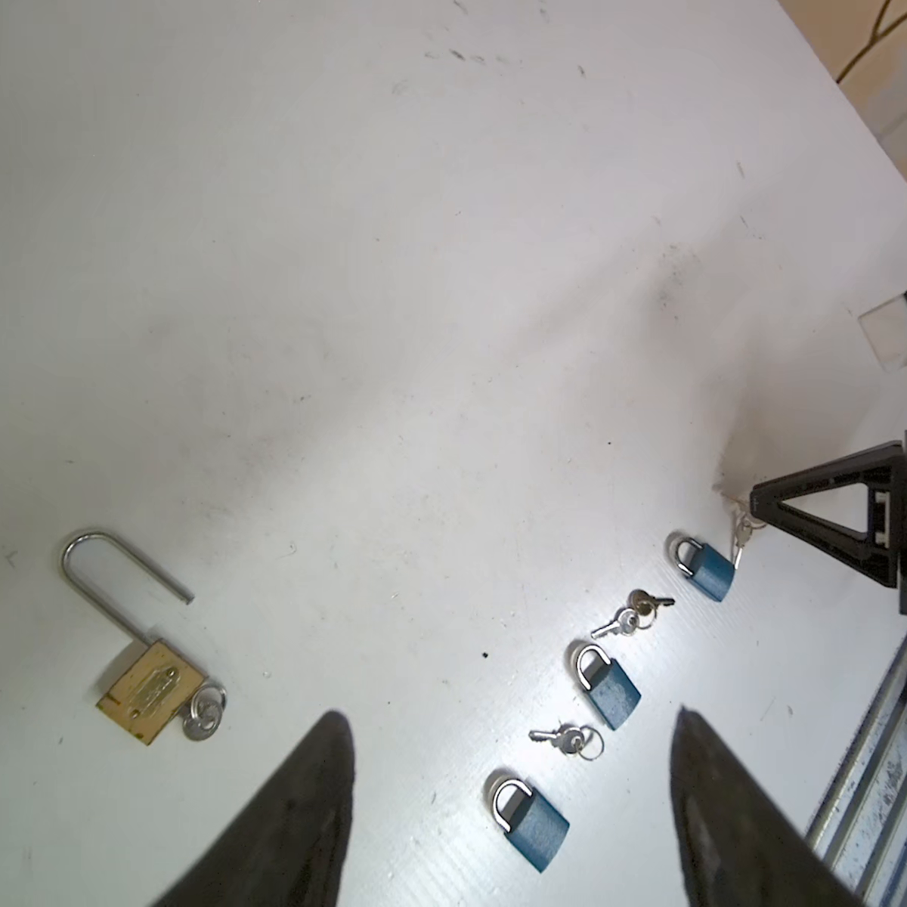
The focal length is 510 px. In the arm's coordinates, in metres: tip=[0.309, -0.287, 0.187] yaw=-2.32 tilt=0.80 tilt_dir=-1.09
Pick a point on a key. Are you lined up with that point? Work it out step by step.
Key: at (625, 625)
Where the gripper would land if lowered vertically: (399, 661)
Offset right in the image ≈ 0.128 m
Offset up in the image ≈ 0.014 m
Image right, in the arm's axes = (cos(yaw), sin(yaw)) = (cos(-2.32), sin(-2.32)) = (-0.681, -0.732)
Image up, in the arm's axes = (-sin(yaw), cos(yaw)) = (0.732, -0.681)
Move = offset right · image right + offset up · image up = 0.128 · (-0.681, -0.732) + 0.014 · (0.732, -0.681) = (-0.077, -0.103) m
Goal = tip + move = (0.309, -0.287) + (-0.077, -0.103) = (0.232, -0.390) m
Length of the move = √((-0.077)² + (-0.103)²) = 0.129 m
Lined up (within 0.02 m)? 0.129 ≥ 0.02, so no
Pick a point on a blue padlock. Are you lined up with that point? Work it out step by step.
Blue padlock: at (534, 829)
Where the gripper would land if lowered vertically: (399, 661)
Offset right in the image ≈ 0.069 m
Offset up in the image ≈ -0.074 m
Image right, in the arm's axes = (cos(yaw), sin(yaw)) = (cos(-2.32), sin(-2.32)) = (-0.681, -0.732)
Image up, in the arm's axes = (-sin(yaw), cos(yaw)) = (0.732, -0.681)
Move = offset right · image right + offset up · image up = 0.069 · (-0.681, -0.732) + (-0.074) · (0.732, -0.681) = (-0.101, 0.000) m
Goal = tip + move = (0.309, -0.287) + (-0.101, 0.000) = (0.208, -0.287) m
Length of the move = √((-0.101)² + 0.000²) = 0.101 m
Lined up (within 0.02 m)? 0.101 ≥ 0.02, so no
